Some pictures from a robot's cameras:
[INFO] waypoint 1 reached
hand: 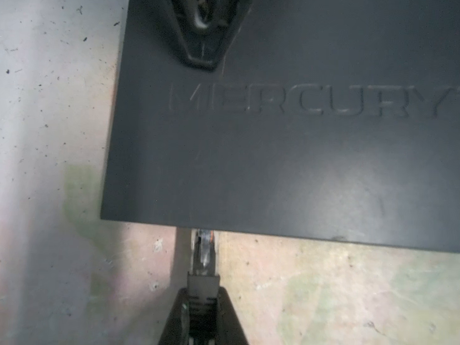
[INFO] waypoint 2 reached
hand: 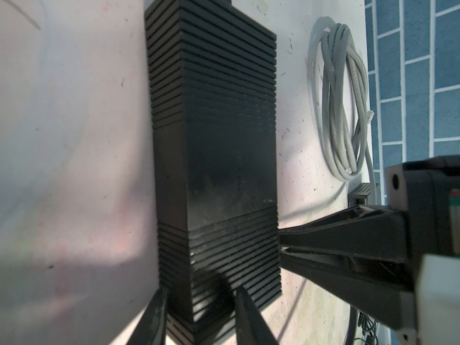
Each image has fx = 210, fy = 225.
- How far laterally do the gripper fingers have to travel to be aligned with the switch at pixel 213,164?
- right: 0.007 m
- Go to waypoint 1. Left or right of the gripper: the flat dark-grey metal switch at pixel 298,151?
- right
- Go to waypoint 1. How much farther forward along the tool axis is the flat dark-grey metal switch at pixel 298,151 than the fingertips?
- 0.024 m
